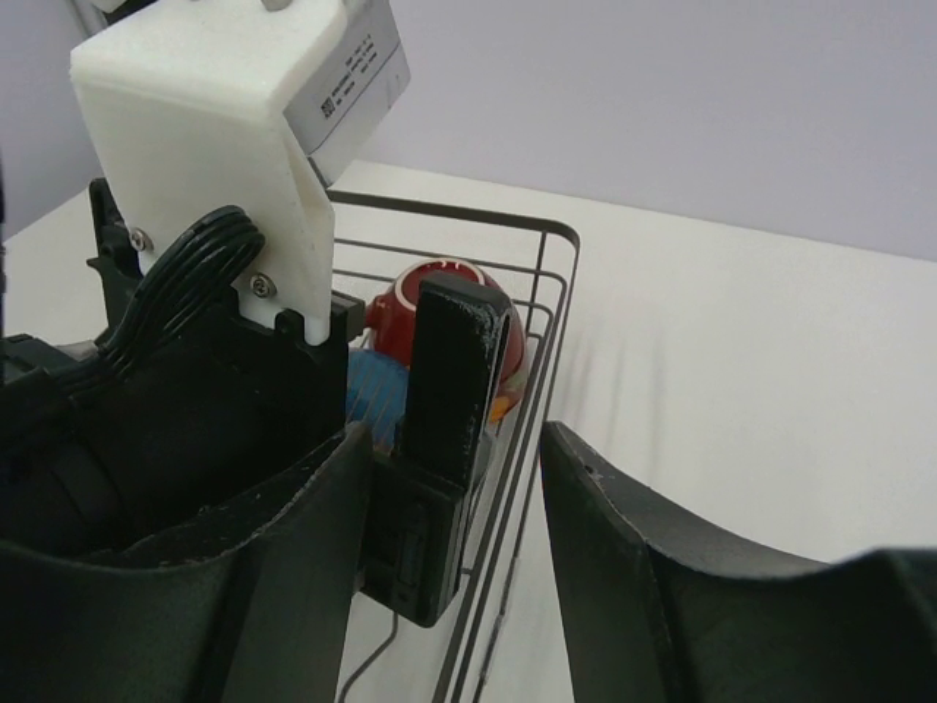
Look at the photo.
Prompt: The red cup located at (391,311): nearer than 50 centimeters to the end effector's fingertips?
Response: Yes

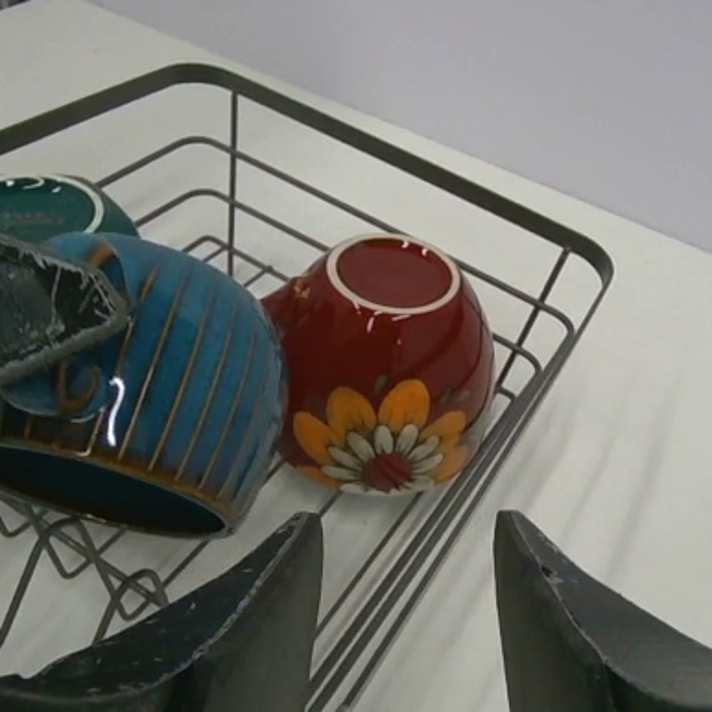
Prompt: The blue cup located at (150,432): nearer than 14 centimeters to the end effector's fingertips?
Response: Yes

